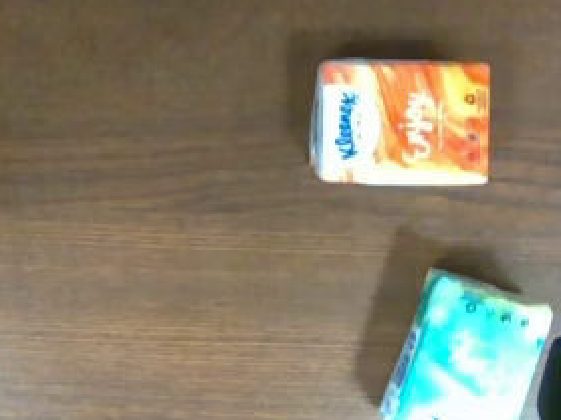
1. Determine whether the orange tissue pack at pixel (404, 108) is narrower than 2 centimetres. (yes/no)
no
2. How long is the orange tissue pack at pixel (404, 108) in reality? Tell me briefly.
The longest side of the orange tissue pack at pixel (404, 108) is approximately 7.7 centimetres.
3. Can you tell how far the orange tissue pack at pixel (404, 108) is from the camera? Tell me briefly.
The depth of the orange tissue pack at pixel (404, 108) is 29.0 centimetres.
